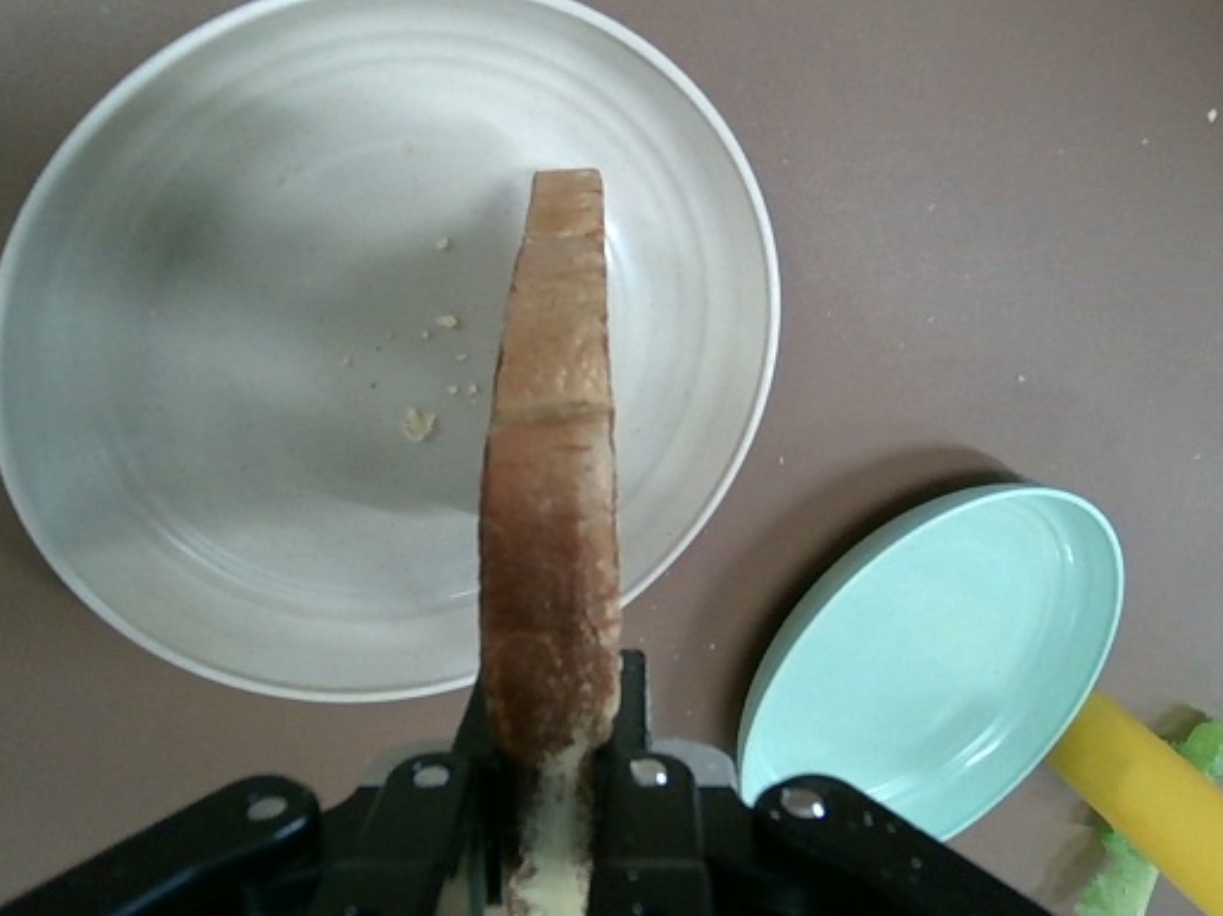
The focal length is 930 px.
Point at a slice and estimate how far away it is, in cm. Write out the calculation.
Position in the image: (553, 467)
Opposite edges: (479, 542), (617, 542)
Span in pixels = 617 - 479 = 138 px
Real span ≈ 1.9 cm
Distance = focal length × real span / span in pixels = 930 × 1.9 / 138 = 12.8 cm
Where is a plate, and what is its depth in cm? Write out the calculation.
Position in the image: (208, 393)
Opposite edges: (20, 514), (740, 149)
Span in pixels = √((740 - 20)² + (514 - 149)²) = 807 px
Real span ≈ 19.1 cm
Distance = focal length × real span / span in pixels = 930 × 19.1 / 807 = 22.0 cm
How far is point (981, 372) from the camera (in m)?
0.356
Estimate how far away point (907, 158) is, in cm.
30.1
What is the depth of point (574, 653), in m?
0.123
